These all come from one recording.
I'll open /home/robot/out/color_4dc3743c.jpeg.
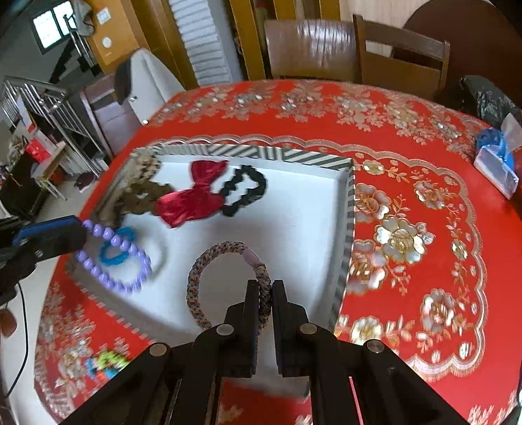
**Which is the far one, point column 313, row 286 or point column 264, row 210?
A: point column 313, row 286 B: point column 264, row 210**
B: point column 264, row 210

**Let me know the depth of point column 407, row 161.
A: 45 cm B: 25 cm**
B: 25 cm

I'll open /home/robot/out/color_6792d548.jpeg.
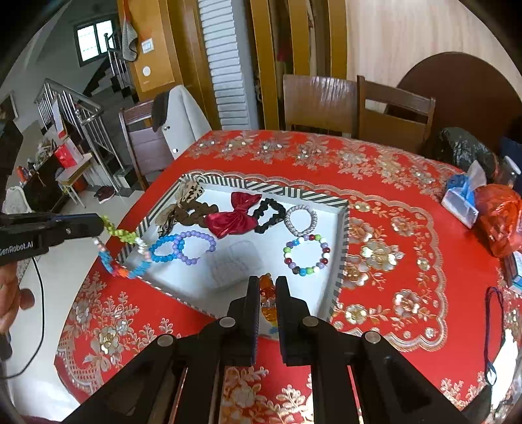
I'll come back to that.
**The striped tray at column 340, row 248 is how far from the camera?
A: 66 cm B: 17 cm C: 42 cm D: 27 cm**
D: 27 cm

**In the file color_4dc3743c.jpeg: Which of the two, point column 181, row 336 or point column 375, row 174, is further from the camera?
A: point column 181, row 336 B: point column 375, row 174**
B: point column 375, row 174

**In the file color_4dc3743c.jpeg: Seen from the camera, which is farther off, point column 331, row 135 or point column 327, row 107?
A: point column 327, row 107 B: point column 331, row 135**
A: point column 327, row 107

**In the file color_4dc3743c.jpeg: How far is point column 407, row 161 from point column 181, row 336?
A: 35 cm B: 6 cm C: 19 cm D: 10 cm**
A: 35 cm

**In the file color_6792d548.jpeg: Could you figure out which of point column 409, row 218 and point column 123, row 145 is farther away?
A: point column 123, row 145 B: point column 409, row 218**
A: point column 123, row 145

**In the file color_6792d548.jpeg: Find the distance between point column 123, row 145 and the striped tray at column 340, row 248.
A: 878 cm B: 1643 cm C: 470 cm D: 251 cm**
D: 251 cm

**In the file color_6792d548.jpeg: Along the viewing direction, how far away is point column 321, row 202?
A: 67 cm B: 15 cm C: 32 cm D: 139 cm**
C: 32 cm

